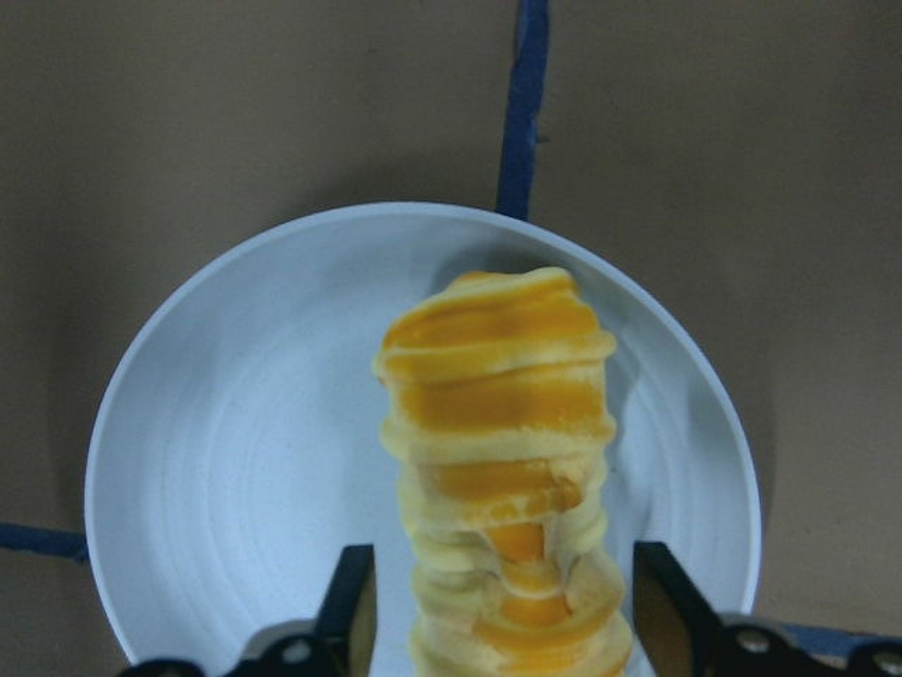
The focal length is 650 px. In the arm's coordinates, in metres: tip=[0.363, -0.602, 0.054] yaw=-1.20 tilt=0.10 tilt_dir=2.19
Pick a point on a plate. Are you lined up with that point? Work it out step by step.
Plate: pixel (240, 464)
Spot straight below the gripper: (504, 570)
Error right in the image ≈ -0.089 m
Error up in the image ≈ 0.012 m
Image right, in the arm's axes = (cos(yaw), sin(yaw)) = (cos(-1.20), sin(-1.20)) = (0.362, -0.932)
Image up, in the arm's axes = (-sin(yaw), cos(yaw)) = (0.932, 0.362)
Move = error right · image right + error up · image up = -0.089 · (0.362, -0.932) + 0.012 · (0.932, 0.362) = (-0.021, 0.087) m
New position = tip + move = (0.363, -0.602) + (-0.021, 0.087) = (0.342, -0.515) m
Length of the move = √((-0.021)² + 0.087²) = 0.089 m
Lined up (within 0.02 m)? 0.089 ≥ 0.02, so no
